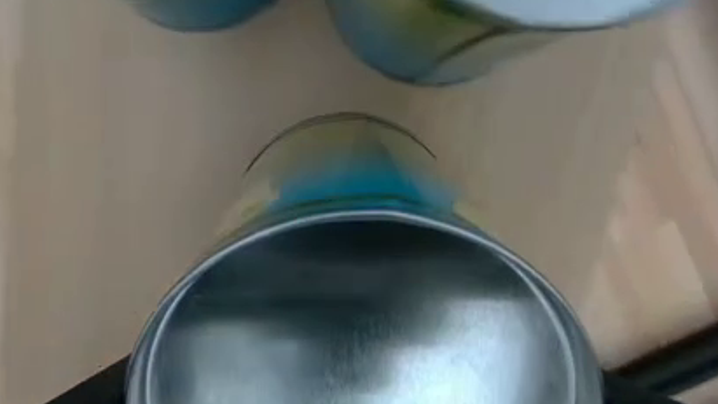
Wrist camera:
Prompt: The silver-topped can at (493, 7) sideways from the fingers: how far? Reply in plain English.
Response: The lateral shift required before the jaws line up with the silver-topped can at (493, 7) is 0.7 in to the right.

